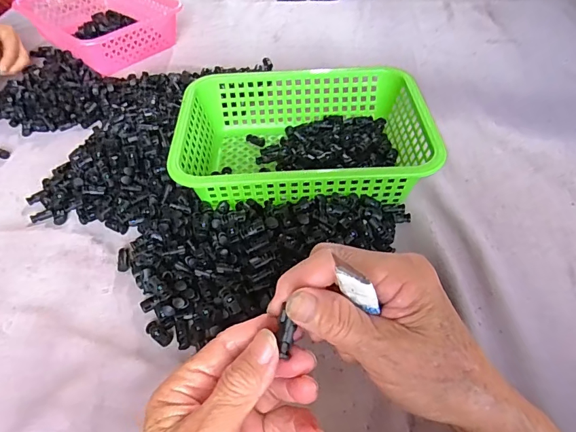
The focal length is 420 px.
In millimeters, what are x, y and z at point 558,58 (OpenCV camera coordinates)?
(479, -280, 761)

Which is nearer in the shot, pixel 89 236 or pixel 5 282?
pixel 5 282

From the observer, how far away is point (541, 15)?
87.6 centimetres

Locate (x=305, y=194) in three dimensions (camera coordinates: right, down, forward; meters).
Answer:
(0.019, -0.024, 0.473)

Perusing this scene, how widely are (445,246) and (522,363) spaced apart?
0.131 m

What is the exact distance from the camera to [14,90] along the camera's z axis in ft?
2.248

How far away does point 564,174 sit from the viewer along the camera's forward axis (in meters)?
0.538

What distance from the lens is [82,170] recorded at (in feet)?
1.752

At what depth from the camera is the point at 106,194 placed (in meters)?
0.506

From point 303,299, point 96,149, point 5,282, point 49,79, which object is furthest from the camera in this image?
point 49,79

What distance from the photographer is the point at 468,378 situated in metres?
0.200

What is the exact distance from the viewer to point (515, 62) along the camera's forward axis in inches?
30.02

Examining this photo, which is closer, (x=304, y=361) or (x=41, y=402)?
(x=304, y=361)

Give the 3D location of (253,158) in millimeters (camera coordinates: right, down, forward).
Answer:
(-48, -78, 566)

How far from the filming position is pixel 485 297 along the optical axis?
0.418 meters

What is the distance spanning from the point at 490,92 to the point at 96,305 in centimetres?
65.5

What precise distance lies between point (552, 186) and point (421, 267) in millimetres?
412

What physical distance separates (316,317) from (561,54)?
32.16 inches

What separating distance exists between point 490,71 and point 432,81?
0.115 metres

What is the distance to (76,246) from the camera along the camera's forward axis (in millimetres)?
469

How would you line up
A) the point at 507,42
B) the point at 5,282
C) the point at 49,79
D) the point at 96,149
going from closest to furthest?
the point at 5,282 < the point at 96,149 < the point at 49,79 < the point at 507,42

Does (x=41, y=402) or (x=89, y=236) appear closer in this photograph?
(x=41, y=402)

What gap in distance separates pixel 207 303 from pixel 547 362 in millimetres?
310
